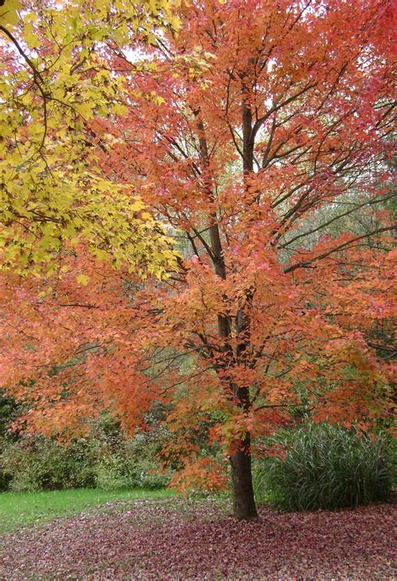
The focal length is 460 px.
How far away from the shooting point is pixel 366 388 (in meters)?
4.56

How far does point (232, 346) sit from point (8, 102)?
418cm

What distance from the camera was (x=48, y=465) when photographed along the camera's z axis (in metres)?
11.7

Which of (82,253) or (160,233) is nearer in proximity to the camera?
(160,233)

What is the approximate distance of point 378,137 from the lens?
537 centimetres

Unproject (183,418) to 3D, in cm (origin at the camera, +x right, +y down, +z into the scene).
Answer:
(-17, 148, 532)

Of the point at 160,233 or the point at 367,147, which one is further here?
the point at 367,147

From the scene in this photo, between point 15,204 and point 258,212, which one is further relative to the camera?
point 258,212

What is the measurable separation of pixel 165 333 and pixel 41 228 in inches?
63.5

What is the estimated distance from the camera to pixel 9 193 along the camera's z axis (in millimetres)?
2879

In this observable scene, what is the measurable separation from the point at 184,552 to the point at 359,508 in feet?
10.1

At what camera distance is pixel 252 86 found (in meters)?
5.26

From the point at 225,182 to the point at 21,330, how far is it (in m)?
2.88

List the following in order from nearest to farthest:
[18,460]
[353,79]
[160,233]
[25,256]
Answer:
[25,256]
[160,233]
[353,79]
[18,460]

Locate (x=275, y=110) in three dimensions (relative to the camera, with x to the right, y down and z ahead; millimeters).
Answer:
(921, -2142, 5465)

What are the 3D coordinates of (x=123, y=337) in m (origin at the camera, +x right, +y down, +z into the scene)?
(-0.76, 0.48, 4.67)

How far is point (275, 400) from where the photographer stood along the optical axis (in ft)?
16.4

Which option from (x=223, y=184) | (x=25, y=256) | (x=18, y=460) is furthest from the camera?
(x=18, y=460)

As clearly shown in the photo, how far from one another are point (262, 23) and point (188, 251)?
11720 mm

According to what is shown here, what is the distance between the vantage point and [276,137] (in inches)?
240

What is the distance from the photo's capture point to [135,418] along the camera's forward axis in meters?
4.92

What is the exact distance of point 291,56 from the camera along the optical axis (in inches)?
191

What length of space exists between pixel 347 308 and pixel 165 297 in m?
1.77
